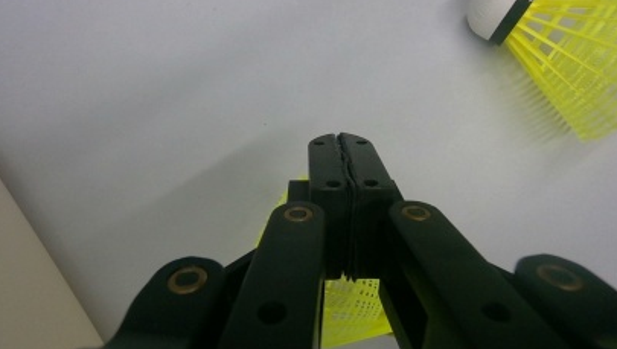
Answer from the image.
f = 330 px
- Can you tell if point column 501, row 172 is more than 34 cm away from the camera?
- Nope
- From where this photo was taken, how far away is point column 294, row 44? Tell me briefly.
- Close to 15.7 cm.
- Estimate the distance from the camera to point column 137, row 101. Answer in a sentence.
- I'd say 14.8 cm.
